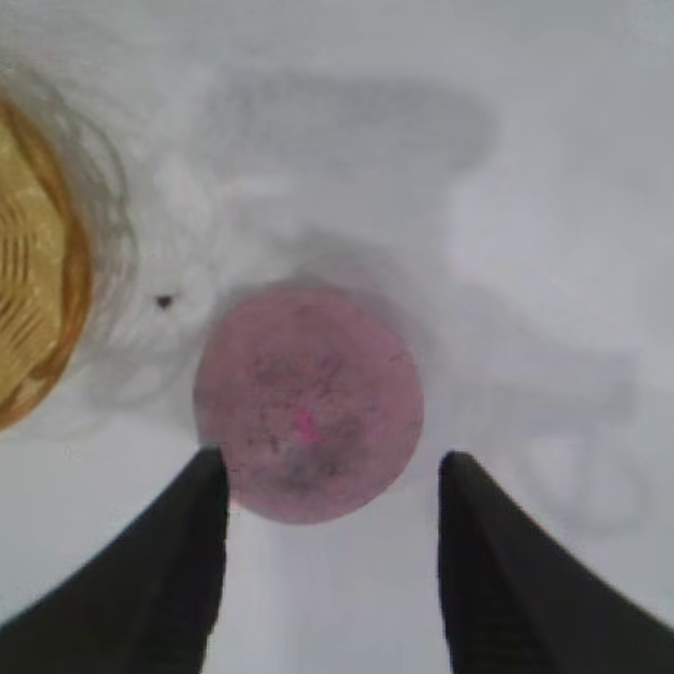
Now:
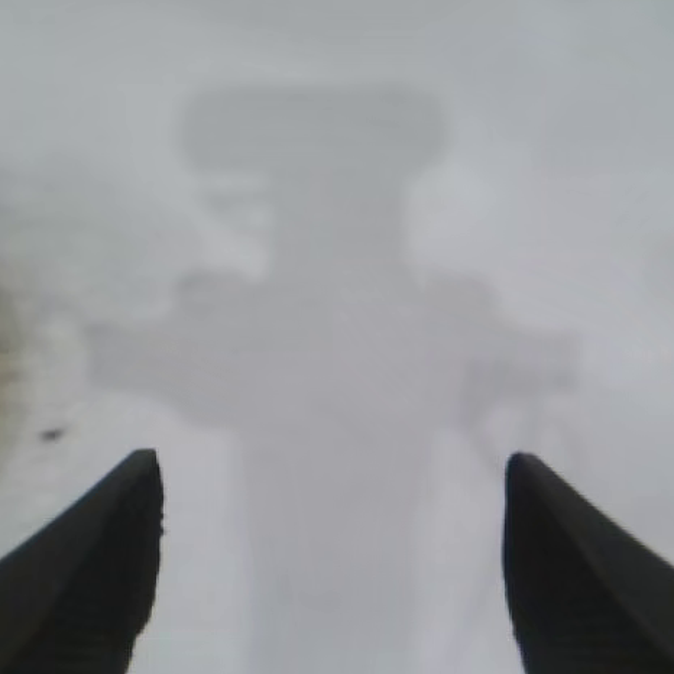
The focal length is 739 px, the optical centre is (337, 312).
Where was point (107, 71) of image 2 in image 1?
out of view
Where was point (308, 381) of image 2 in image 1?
[465, 252]
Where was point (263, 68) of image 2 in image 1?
out of view
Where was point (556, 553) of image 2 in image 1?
on the gripper
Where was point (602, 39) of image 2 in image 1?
out of view
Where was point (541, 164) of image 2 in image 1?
out of view
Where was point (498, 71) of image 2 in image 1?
out of view
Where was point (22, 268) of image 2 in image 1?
[142, 102]
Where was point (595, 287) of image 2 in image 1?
out of view
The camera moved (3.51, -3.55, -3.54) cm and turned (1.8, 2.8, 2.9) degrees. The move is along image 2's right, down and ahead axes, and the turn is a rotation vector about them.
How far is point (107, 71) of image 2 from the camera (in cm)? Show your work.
Same point in image 1: out of view, so can't triangulate
Depth: about 24.0 cm
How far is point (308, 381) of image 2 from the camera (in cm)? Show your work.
Same point in image 1: (465, 252)
Lens distortion: small
With the camera's turn undone = (465, 252) rotated by (-1.8, -2.8, -2.9) degrees = (425, 270)
Parallax in x = 425 - 308 = 117 px
Pixels from centre = 425 - 337 = 88 px
Depth = (focal length * move right - pixels from centre * move ahead) / parallax = (739 * 3.51 - 88 * (-3.54)) / 117 = (2593.89 - (-311.52)) / 117 = 2905.41 / 117 = 24.8 cm
